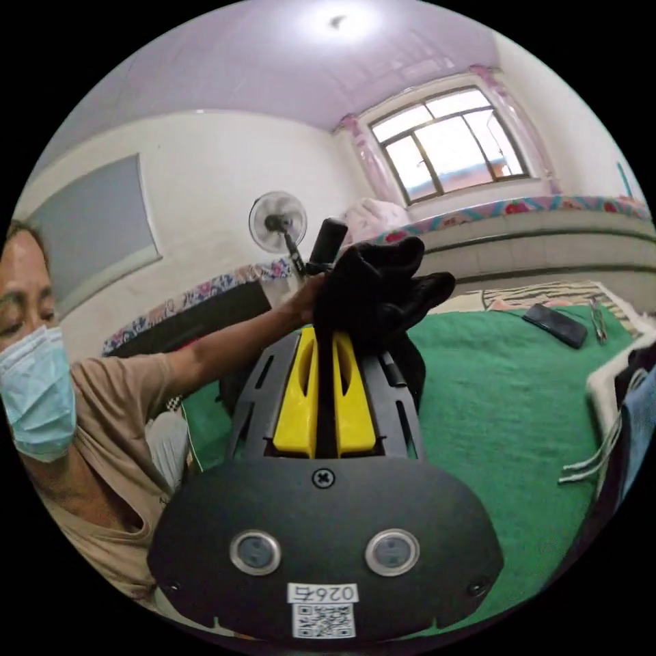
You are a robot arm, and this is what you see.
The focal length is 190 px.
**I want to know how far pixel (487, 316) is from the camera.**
20.1 in

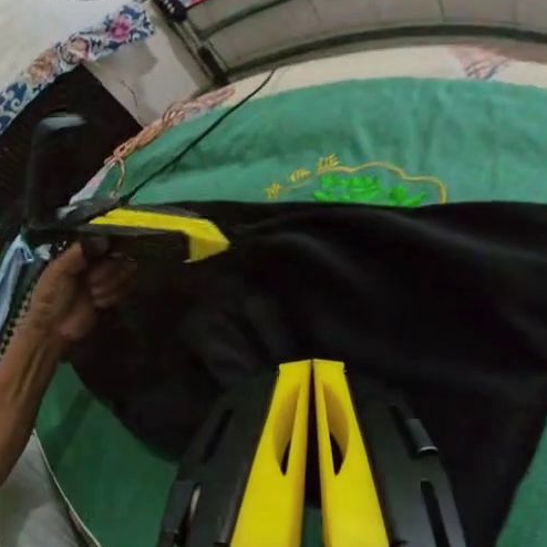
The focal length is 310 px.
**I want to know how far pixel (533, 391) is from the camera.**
6.5 in

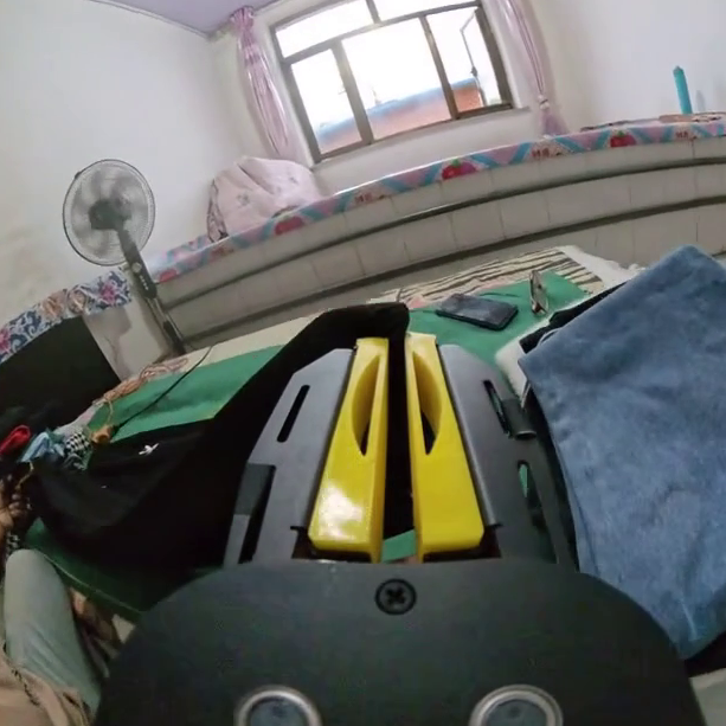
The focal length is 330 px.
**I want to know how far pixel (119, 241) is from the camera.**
59.4 in

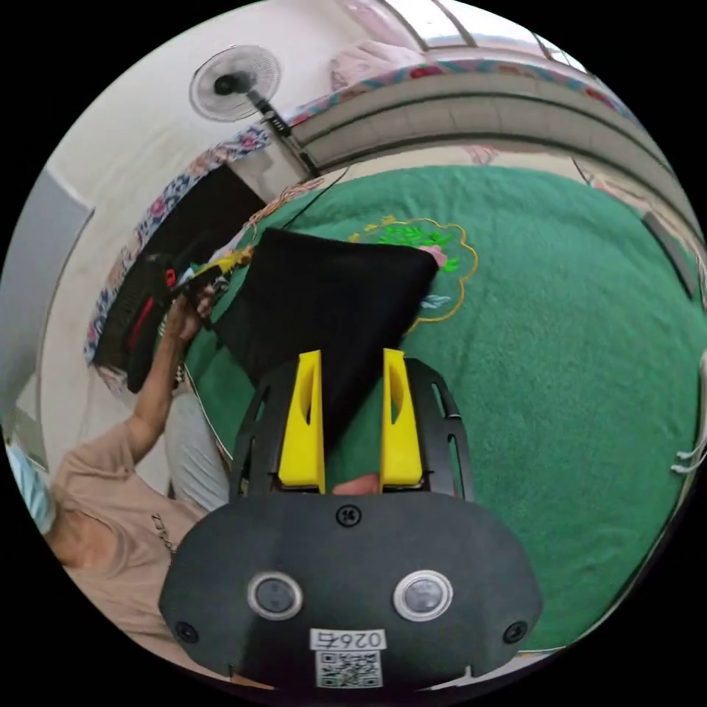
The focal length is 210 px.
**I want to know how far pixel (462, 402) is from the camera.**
8.2 in

